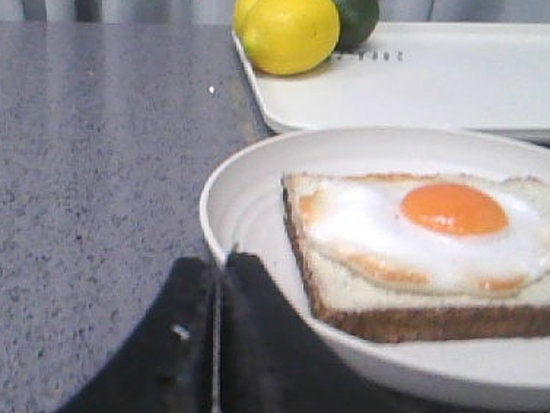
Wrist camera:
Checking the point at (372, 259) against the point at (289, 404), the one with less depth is the point at (289, 404).
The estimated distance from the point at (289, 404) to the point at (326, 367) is 1.0 cm.
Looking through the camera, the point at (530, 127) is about 44.0 cm away.
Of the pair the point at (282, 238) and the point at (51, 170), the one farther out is the point at (51, 170).
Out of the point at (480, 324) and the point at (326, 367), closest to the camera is the point at (326, 367).
